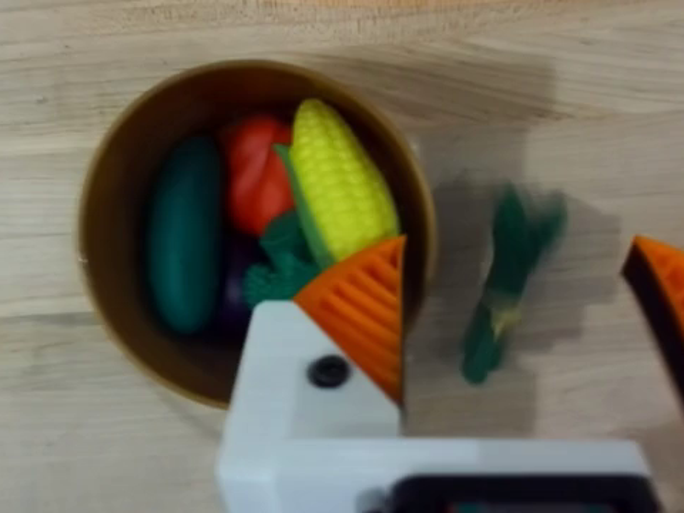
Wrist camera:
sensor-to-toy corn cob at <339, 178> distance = 19 centimeters
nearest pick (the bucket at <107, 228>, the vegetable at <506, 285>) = The bucket
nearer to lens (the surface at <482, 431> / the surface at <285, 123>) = The surface at <285, 123>
